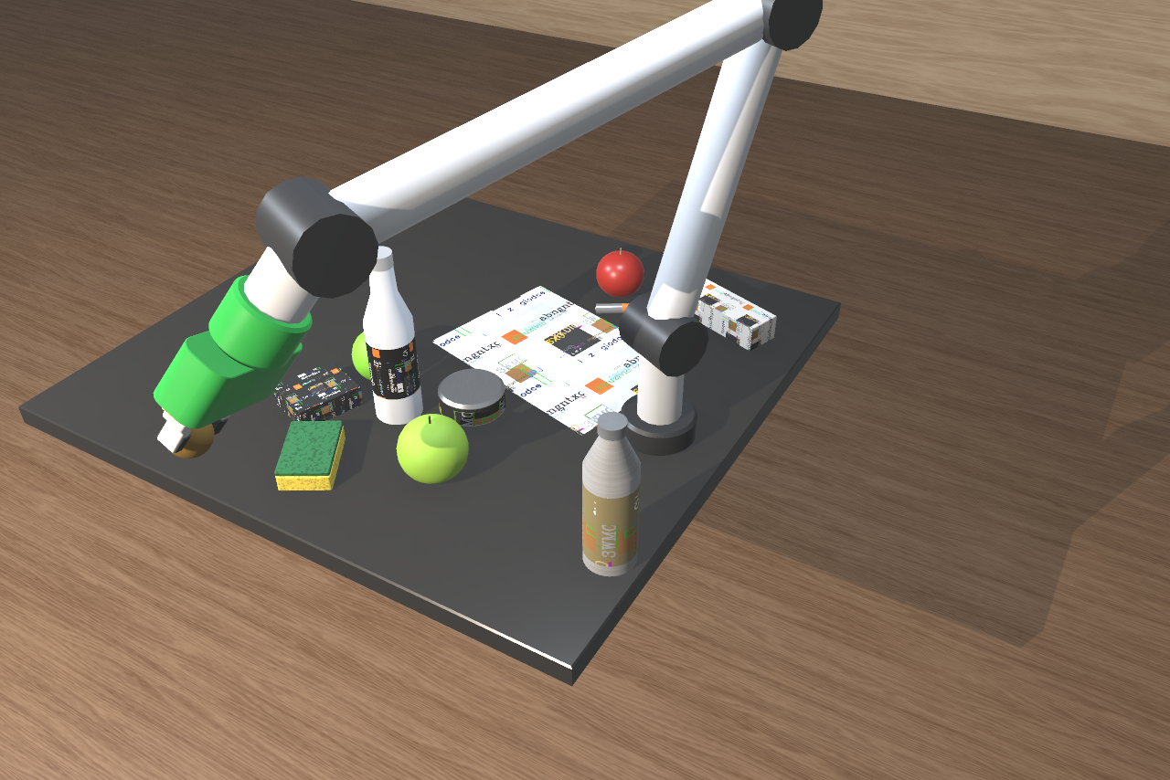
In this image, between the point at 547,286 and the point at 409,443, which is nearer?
the point at 409,443

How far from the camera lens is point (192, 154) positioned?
11.820 feet

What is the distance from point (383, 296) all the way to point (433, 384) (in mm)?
198

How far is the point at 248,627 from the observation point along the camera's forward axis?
1965mm

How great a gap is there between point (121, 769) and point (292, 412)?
0.796 metres

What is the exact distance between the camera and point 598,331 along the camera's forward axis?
152.2 centimetres

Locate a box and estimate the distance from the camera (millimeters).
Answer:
(734, 317), 1482 millimeters

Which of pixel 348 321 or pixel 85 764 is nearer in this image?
pixel 348 321

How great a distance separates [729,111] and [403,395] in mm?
524

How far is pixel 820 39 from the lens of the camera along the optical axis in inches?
158.34

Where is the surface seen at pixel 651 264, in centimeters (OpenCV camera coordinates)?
(10.3, -19.6, 167.3)

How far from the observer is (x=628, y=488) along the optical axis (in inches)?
42.33

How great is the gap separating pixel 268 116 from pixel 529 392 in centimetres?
285.8

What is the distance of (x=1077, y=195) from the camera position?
335.9 cm

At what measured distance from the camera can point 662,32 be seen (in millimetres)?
1004

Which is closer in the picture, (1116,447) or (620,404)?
(620,404)

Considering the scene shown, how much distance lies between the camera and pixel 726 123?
1.114 metres

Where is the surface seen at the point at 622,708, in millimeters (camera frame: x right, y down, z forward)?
(63, 542, 1822)
